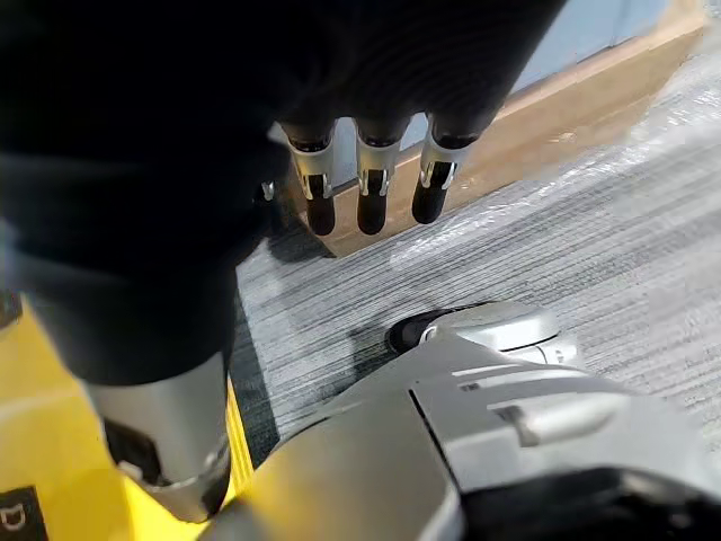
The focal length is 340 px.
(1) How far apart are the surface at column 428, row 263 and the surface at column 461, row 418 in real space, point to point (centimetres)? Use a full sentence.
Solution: The actual distance between the surface at column 428, row 263 and the surface at column 461, row 418 is close to 45.3 cm.
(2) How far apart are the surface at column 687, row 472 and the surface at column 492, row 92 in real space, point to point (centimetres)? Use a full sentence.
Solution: The actual distance between the surface at column 687, row 472 and the surface at column 492, row 92 is close to 12.3 cm.
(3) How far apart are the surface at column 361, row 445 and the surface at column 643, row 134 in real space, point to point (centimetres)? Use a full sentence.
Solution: The actual distance between the surface at column 361, row 445 and the surface at column 643, row 134 is close to 66.6 cm.
